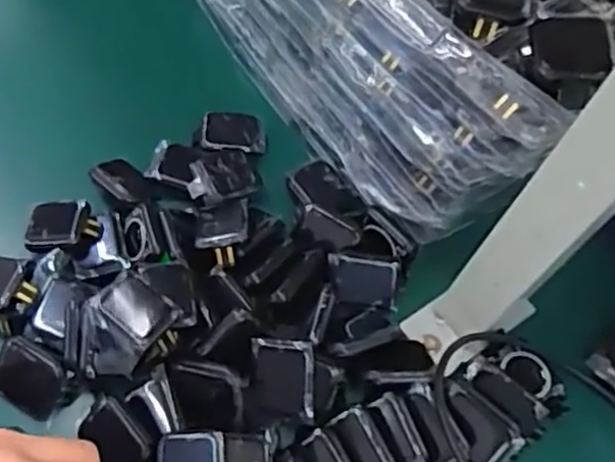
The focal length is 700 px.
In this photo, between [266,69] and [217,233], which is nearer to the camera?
[217,233]

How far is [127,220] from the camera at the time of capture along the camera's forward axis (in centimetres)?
45.5

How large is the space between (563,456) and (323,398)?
0.138 meters

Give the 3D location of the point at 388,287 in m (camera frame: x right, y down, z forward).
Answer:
(0.049, 0.034, 0.465)

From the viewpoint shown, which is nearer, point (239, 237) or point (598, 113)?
point (598, 113)

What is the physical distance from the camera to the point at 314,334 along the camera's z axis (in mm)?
428

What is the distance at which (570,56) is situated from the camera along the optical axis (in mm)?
349

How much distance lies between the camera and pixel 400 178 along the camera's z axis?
45.3cm

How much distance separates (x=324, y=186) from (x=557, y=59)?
0.181 metres

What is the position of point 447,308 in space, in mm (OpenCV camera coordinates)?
(85, 47, 469)

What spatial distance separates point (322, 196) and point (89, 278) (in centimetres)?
16.6

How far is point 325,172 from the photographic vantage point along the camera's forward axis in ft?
1.616

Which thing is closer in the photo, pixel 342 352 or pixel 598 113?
pixel 598 113

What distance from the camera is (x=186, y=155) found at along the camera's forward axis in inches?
19.12

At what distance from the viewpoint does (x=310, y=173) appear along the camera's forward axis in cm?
49.4

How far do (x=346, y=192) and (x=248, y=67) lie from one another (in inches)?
5.39

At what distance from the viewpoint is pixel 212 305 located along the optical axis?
1.411 ft

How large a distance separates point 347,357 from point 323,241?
9.2 centimetres

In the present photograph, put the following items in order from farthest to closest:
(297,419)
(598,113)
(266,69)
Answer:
(266,69)
(297,419)
(598,113)

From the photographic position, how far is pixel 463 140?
1.291 ft

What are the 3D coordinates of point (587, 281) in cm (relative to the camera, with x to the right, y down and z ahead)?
(17.5, 3.0, 49.0)

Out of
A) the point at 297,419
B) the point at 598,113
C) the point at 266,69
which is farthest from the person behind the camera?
the point at 266,69

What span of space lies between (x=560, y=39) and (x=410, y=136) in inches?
3.66
